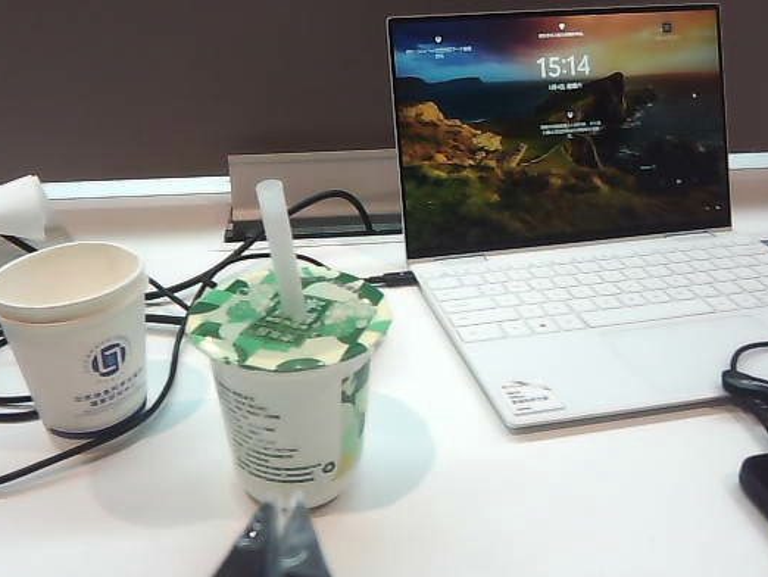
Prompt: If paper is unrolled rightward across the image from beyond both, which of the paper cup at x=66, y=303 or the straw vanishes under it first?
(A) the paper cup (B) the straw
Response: A

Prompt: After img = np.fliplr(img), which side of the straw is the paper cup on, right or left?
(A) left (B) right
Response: B

